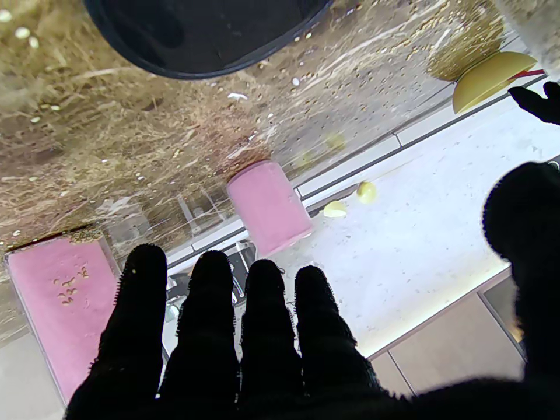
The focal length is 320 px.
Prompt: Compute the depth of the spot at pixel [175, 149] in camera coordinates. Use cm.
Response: Roughly 18.6 cm from the viewpoint.

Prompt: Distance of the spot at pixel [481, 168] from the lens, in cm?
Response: Roughly 67.1 cm from the viewpoint.

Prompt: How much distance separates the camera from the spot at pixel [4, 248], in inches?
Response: 7.3 in or so.

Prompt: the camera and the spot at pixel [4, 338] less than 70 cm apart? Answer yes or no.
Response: Yes.

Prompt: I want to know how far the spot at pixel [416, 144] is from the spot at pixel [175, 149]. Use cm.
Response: Best guess: 61.2 cm.

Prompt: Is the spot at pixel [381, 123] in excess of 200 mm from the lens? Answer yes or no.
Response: Yes.

